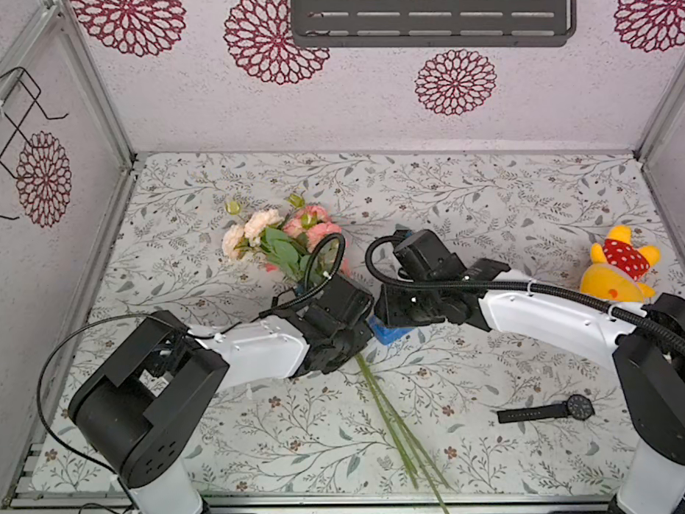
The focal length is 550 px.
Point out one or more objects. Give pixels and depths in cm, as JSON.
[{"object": "black wristwatch", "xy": [580, 406], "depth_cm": 87.3}]
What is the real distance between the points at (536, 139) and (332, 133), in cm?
47.1
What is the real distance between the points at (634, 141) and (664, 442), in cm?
91.1
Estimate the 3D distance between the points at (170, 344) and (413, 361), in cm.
50.5
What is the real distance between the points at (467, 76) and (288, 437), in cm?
77.0
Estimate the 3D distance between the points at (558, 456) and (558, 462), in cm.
1.0
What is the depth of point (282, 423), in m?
0.865
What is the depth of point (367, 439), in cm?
84.7
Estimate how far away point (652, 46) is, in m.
1.083
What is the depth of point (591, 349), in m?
0.537
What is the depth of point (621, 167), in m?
1.223
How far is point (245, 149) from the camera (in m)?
1.268
